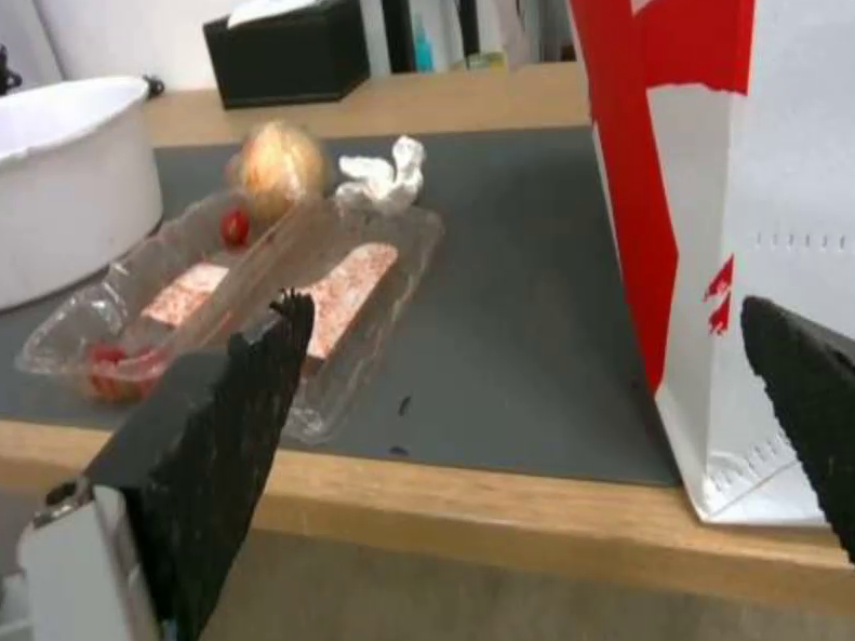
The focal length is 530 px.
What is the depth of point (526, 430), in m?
0.281
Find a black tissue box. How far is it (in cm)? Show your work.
Location: (296, 56)
Endpoints: (214, 70), (365, 43)
Size in the image = sqrt((365 - 214)^2 + (70 - 43)^2) = 153 px
Real size: about 24.2 cm
Depth = focal length * real size / size in the image = 530 * 24.2 / 153 = 83.8 cm
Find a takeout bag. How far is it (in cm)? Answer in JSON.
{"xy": [798, 83], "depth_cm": 16.4}
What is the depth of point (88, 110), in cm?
53.7
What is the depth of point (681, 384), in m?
0.224
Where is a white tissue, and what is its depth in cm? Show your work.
Location: (390, 189)
Endpoints: (340, 169), (421, 178)
Size in the image = sqrt((421 - 340)^2 + (178 - 169)^2) = 81 px
Real size: about 7.2 cm
Depth = focal length * real size / size in the image = 530 * 7.2 / 81 = 47.1 cm
